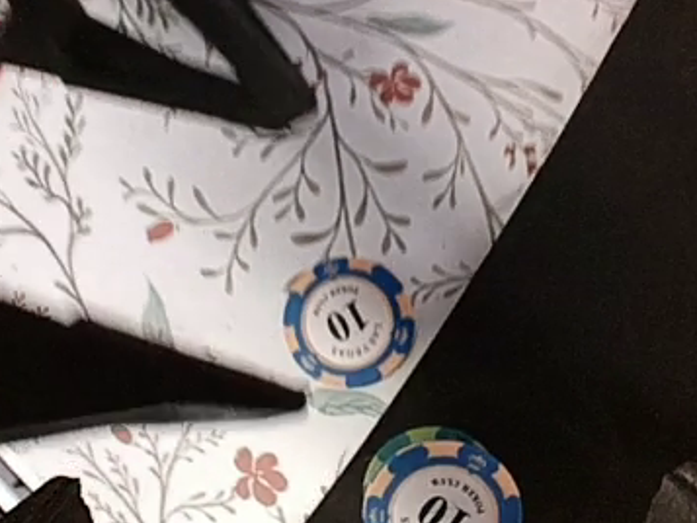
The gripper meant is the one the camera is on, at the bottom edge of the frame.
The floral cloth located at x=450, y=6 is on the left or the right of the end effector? right
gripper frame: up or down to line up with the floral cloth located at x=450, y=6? up
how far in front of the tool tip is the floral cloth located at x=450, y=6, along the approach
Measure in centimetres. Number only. 15.8
